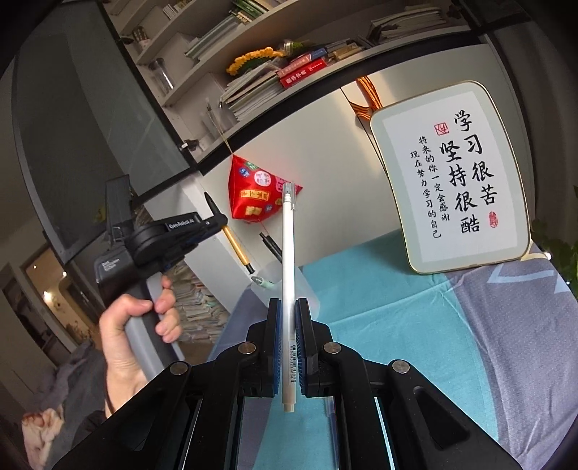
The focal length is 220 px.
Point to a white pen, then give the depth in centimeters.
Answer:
[288, 253], 14.0 centimeters

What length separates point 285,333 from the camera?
0.358 feet

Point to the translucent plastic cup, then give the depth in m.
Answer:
(307, 289), 0.335 m

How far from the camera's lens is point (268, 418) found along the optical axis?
0.710ft

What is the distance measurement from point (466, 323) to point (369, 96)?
20.19 inches

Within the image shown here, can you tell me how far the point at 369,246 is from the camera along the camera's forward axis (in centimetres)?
40.7

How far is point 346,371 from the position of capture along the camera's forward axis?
0.065 metres

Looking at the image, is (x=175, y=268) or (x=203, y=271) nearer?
(x=203, y=271)

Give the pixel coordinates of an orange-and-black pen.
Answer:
(237, 250)

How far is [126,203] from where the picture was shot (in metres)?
0.168

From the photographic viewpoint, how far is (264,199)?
539mm

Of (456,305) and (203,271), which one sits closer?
(456,305)

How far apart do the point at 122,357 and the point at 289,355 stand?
0.519 ft

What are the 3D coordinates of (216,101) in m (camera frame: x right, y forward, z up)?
(-0.234, 0.592, 0.477)

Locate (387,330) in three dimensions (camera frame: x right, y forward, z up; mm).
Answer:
(123, 241, -103)

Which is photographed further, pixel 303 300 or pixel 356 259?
pixel 356 259

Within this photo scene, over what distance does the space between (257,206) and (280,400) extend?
423 millimetres

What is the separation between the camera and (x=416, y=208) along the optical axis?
0.852 ft

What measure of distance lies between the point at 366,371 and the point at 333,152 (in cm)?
56.0

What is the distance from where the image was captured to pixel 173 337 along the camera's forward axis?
17.0cm
